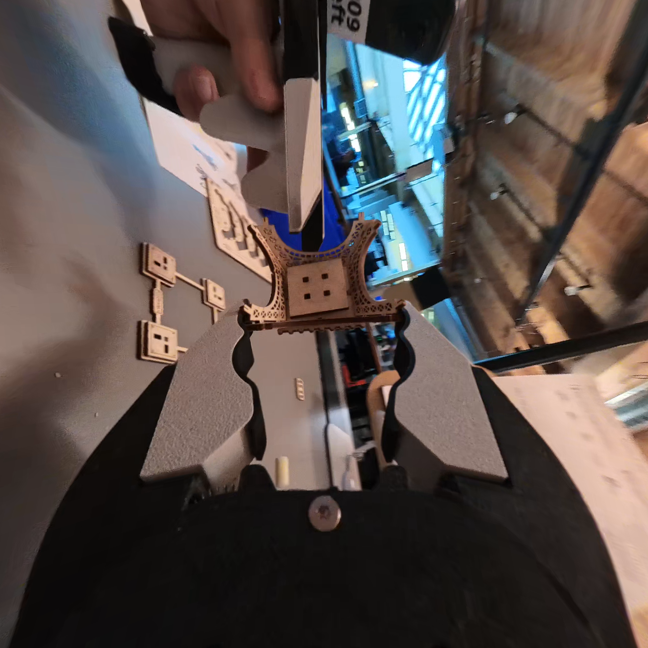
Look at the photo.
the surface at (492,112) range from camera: 4.2 m
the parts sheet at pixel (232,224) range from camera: 0.3 m
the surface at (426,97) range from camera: 5.0 m
